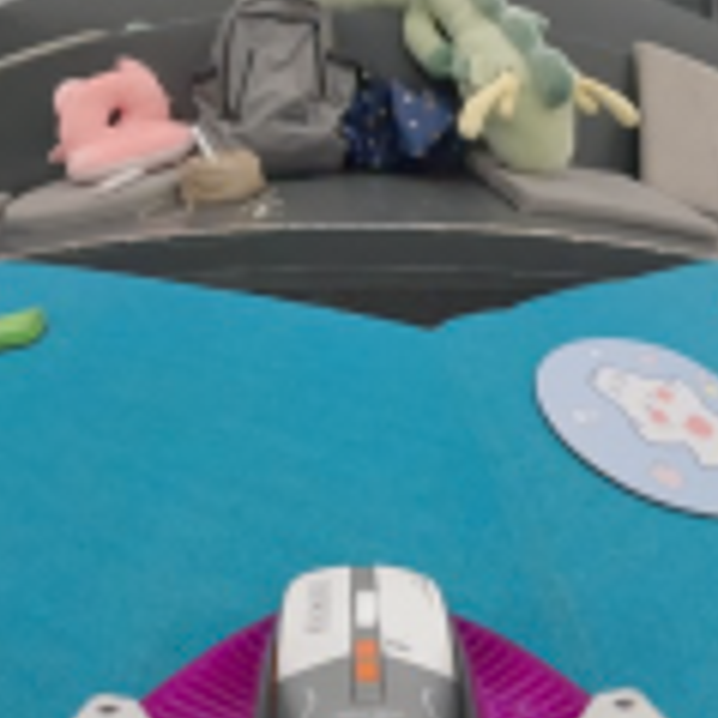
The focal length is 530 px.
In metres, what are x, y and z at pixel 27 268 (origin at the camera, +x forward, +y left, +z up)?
(0.623, 0.459, 0.141)

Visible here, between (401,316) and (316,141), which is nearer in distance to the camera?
(401,316)

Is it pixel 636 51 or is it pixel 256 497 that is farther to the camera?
pixel 636 51

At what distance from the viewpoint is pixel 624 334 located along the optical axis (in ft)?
1.43

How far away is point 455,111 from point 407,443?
104.3cm

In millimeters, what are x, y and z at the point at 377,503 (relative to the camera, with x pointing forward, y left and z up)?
(253, -9, -71)

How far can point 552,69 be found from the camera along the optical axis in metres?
0.83

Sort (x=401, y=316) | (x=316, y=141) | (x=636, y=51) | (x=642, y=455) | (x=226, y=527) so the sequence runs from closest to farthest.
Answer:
(x=226, y=527), (x=642, y=455), (x=401, y=316), (x=316, y=141), (x=636, y=51)

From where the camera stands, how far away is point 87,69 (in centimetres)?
102.8

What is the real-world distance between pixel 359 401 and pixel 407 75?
106.7 cm

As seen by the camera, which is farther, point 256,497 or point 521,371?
point 521,371

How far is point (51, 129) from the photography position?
42.58 inches

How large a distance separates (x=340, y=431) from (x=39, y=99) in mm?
1309

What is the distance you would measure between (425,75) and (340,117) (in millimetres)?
274

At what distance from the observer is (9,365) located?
0.38 m

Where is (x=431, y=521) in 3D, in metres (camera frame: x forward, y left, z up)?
(0.242, -0.035, -0.077)

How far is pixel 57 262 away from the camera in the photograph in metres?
0.69

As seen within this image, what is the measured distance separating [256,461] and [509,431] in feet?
0.49

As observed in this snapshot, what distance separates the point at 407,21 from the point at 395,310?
0.78 meters

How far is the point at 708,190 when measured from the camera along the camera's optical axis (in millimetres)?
1174

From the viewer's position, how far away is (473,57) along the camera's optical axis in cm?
90.6

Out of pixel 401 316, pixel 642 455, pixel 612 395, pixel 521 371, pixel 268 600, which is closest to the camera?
pixel 268 600

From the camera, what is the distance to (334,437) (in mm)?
301
